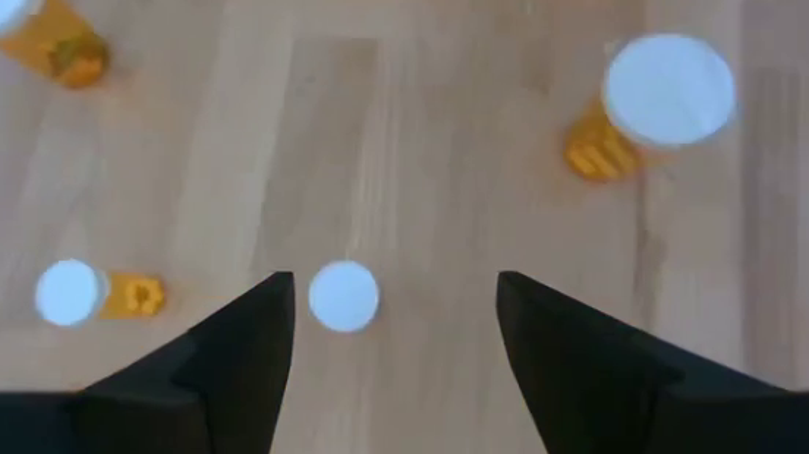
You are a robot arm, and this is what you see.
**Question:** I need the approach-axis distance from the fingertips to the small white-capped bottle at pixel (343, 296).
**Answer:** 2.2 inches forward.

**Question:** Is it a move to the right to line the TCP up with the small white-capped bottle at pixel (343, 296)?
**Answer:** nope

